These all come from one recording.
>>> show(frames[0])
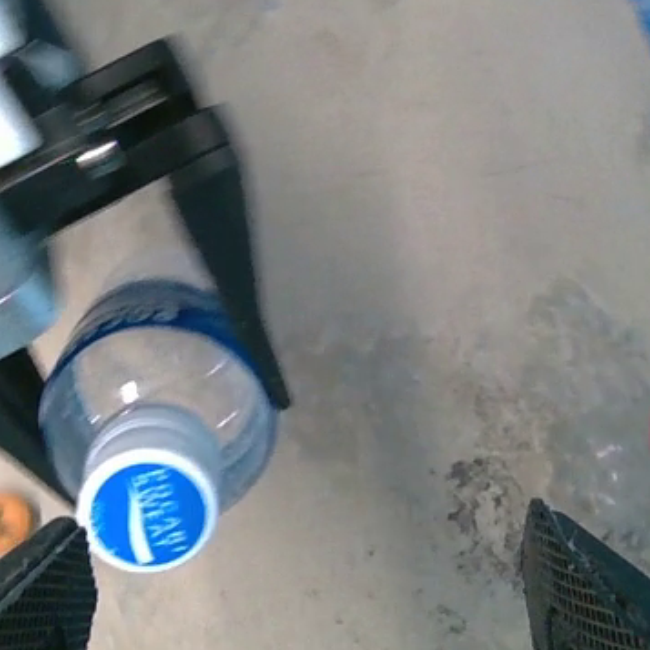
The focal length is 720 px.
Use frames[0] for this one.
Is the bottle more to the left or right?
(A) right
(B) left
B
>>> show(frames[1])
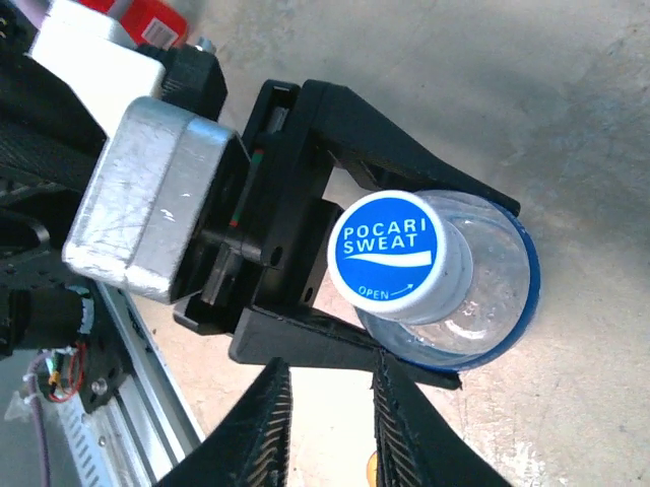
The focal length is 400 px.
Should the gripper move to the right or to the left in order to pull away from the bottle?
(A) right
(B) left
B
